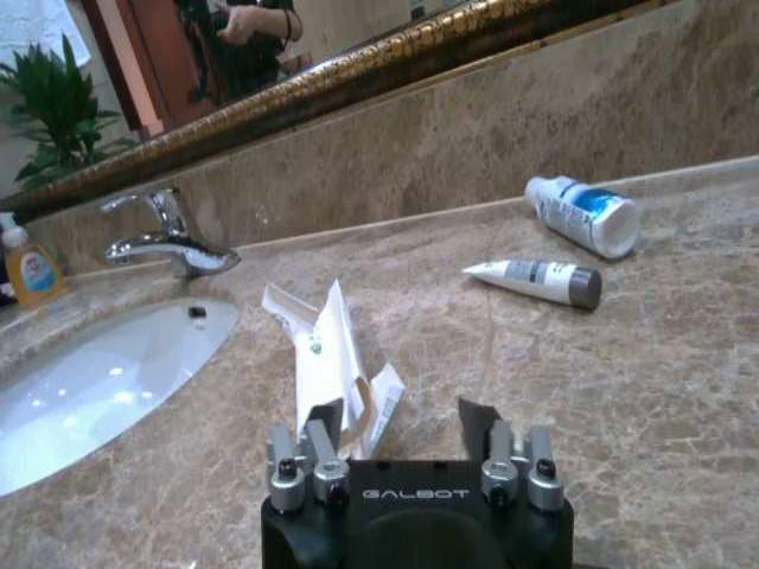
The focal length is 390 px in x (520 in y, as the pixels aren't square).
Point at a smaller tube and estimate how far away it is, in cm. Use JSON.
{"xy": [565, 283], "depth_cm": 27.9}
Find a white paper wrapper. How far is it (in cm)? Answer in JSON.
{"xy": [330, 373], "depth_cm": 27.3}
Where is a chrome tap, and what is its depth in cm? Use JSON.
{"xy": [180, 240], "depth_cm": 60.5}
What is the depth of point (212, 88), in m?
1.558
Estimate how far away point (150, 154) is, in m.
0.711
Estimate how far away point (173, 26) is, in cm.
208.6
